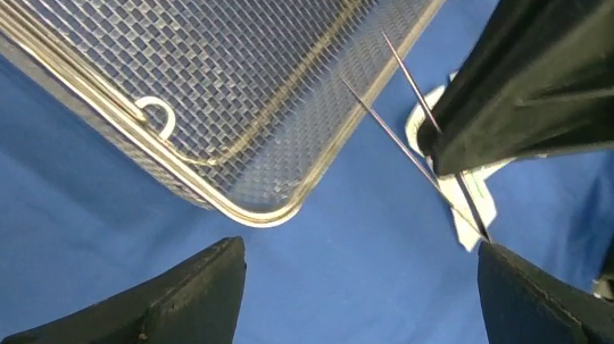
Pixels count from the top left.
**For the blue cloth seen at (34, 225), what's the left/right correction for the gripper?
[a] left 5.7 inches [b] right 5.7 inches**
a

**What's the along-axis gap between the gripper tips and the blue cloth?
[a] 1.8 inches [b] 0.9 inches**
a

